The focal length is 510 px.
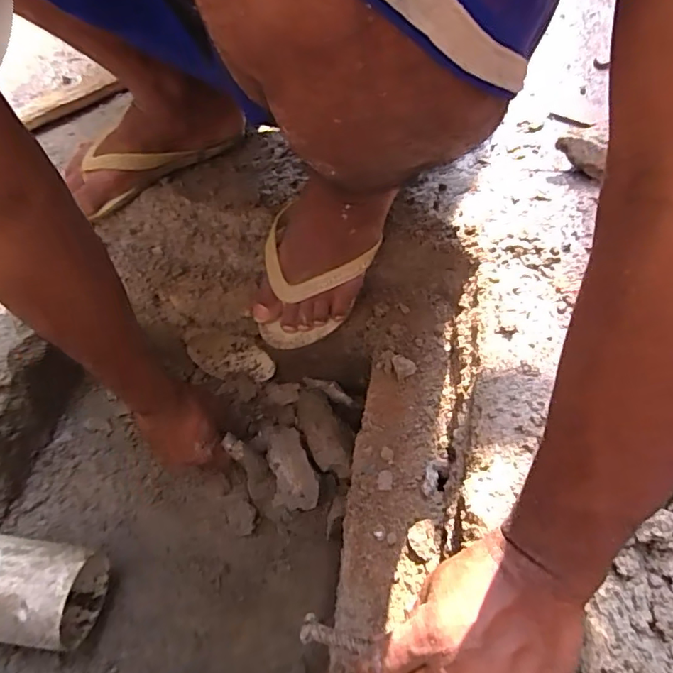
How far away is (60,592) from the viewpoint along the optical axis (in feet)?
1.513

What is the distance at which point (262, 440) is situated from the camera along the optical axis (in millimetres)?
638

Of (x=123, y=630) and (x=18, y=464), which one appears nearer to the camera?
(x=123, y=630)

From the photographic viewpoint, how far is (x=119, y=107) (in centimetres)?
70.7

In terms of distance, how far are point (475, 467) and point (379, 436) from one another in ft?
0.356

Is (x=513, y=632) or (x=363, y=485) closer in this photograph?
(x=513, y=632)

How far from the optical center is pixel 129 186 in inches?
22.77

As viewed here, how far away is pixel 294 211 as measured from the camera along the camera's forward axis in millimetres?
524

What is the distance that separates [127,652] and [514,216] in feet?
2.016

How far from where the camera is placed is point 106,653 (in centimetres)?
53.4

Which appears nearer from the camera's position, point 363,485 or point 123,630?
point 363,485

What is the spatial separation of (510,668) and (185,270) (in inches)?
19.69

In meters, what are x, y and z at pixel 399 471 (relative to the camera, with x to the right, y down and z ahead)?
(0.057, 0.122, 0.466)

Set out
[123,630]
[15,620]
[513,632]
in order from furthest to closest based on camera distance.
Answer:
[123,630] → [15,620] → [513,632]

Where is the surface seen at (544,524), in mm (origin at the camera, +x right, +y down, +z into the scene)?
(117, 106, 290)

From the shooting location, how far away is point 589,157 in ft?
1.851

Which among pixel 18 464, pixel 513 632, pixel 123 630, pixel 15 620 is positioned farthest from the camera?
pixel 18 464

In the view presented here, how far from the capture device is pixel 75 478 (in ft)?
2.120

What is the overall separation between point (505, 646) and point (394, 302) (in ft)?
1.164

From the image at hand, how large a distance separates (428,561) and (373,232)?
12.11 inches

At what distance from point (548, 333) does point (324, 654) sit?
391 mm

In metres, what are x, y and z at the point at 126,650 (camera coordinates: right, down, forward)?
(-0.219, 0.328, 0.537)

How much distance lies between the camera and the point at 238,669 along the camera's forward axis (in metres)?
0.525
